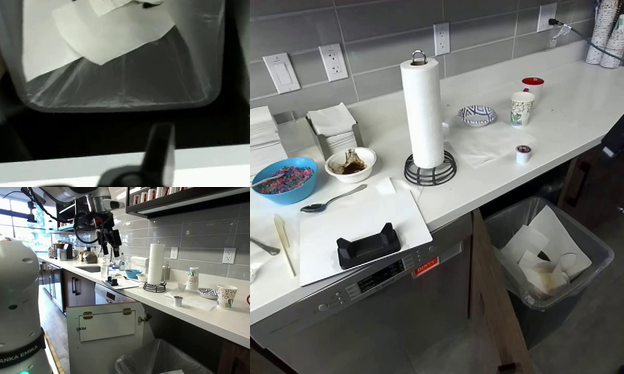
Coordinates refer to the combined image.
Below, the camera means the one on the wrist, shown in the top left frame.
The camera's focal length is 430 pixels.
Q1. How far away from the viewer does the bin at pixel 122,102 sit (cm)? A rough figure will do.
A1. Maybe 85 cm.

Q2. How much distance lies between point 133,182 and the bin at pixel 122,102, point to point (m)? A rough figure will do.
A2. 0.74 m

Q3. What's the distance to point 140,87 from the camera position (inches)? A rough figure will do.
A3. It's about 34 in away.

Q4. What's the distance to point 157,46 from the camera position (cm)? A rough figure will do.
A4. I'd say 91 cm.

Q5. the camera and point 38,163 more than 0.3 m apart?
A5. Yes.

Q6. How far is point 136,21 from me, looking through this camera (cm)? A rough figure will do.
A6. Approximately 95 cm.

